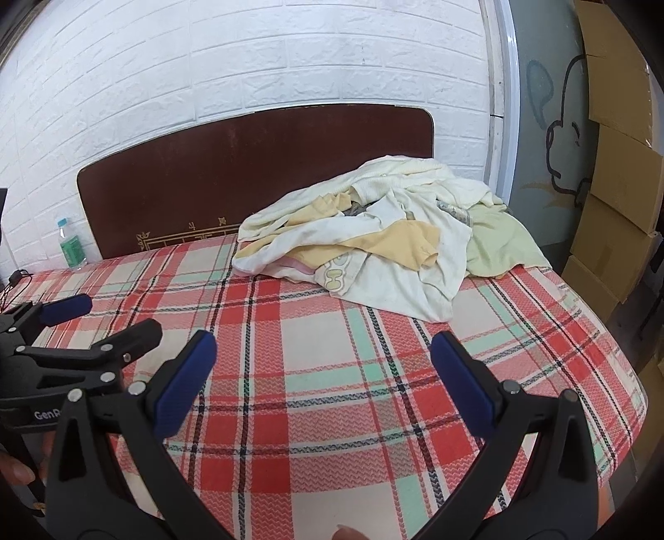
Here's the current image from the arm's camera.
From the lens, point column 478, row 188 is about 0.380 m away.
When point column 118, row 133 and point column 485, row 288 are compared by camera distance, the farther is point column 118, row 133.
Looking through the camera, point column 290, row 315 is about 0.319 m away.
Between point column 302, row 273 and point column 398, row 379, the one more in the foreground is point column 398, row 379.
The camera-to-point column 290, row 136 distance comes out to 0.442 m.
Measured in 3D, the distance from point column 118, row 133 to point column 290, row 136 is 0.402 m.
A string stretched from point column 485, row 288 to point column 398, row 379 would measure 0.206 m.
